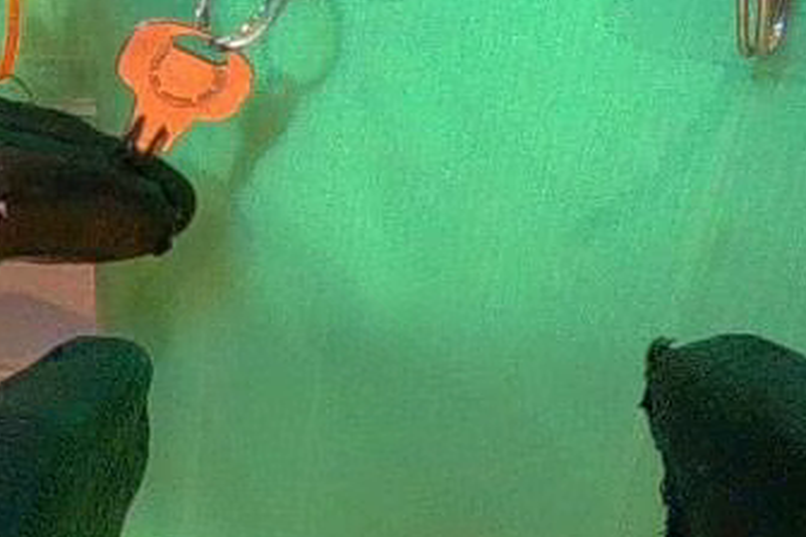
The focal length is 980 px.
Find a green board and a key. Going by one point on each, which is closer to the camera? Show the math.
Green board: pixel (509, 164), depth ~ 17.1 cm
Key: pixel (185, 80), depth ~ 19.5 cm
Depths: 17.1 < 19.5
Answer: green board
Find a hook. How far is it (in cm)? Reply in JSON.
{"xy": [766, 3], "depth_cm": 13.3}
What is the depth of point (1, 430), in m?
0.079
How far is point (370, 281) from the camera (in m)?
0.201
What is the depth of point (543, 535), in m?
0.184
